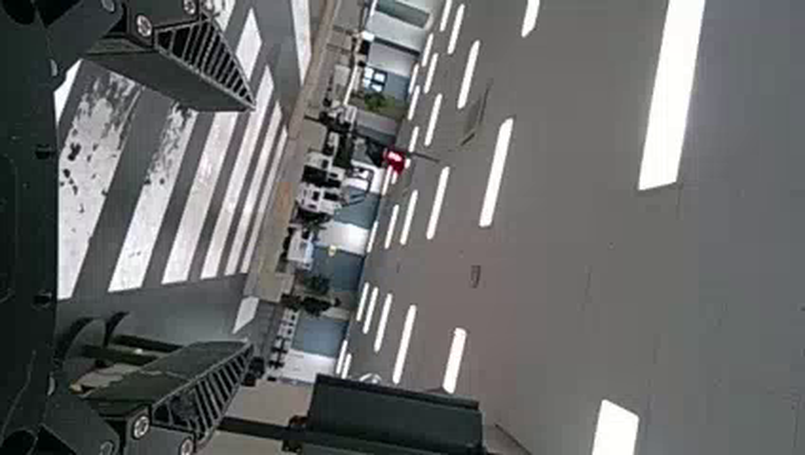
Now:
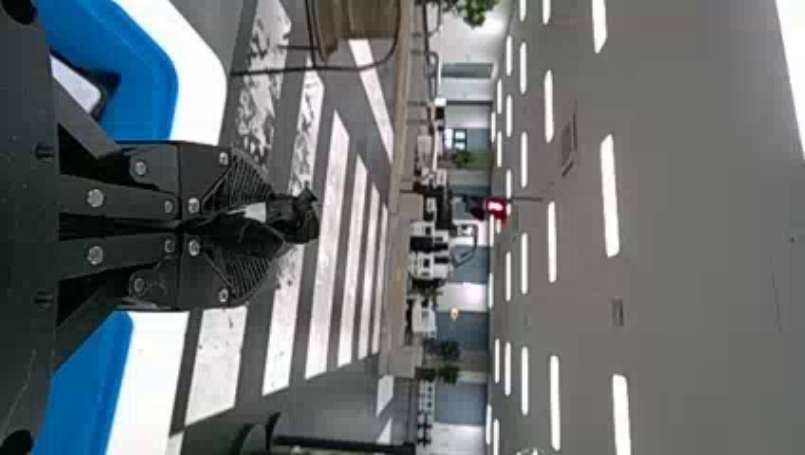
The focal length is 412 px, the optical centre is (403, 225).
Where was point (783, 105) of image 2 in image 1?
[640, 132]
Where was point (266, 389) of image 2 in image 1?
[114, 286]
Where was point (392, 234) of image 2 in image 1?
[286, 158]
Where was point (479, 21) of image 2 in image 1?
out of view
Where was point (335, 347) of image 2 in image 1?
[201, 258]
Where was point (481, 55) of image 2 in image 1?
[419, 2]
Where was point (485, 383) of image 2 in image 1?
[346, 320]
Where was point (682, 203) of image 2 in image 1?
[549, 194]
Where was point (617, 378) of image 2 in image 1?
[459, 331]
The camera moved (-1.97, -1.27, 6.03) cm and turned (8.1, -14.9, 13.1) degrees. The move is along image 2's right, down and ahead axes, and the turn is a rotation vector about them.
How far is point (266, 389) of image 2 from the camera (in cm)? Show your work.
Match in image 1: (114, 286)
Lens distortion: small
Corrected for the turn = (114, 286) rotated by (-8.1, 14.9, -13.1) degrees = (268, 383)
Disparity in y = 383 - 389 = -6 px, too small to triangulate
Depth by eye ≈ 241.5 cm
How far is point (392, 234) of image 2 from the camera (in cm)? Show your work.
Match in image 1: (286, 158)
Lens distortion: small
Corrected for the turn = (286, 158) rotated by (-8.1, 14.9, -13.1) degrees = (391, 233)
Disparity in x = 391 - 392 = -1 px, too small to triangulate
Depth by eye ≈ 689.6 cm
